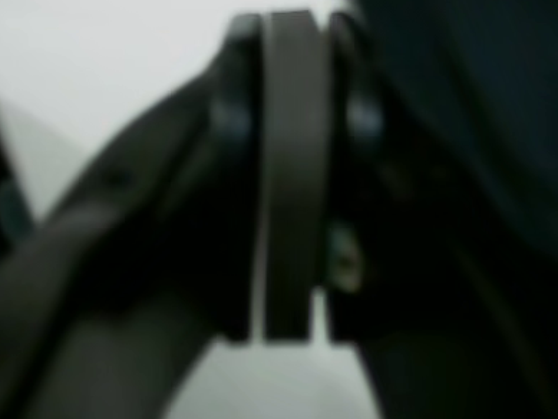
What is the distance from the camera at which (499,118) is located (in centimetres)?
19.4

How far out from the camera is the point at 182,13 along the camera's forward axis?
0.248 m

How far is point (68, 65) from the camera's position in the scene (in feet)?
0.966

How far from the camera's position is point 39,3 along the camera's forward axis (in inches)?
11.55

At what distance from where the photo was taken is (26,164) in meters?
0.338

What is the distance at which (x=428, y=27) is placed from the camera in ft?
0.646

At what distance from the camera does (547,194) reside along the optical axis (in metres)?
0.195
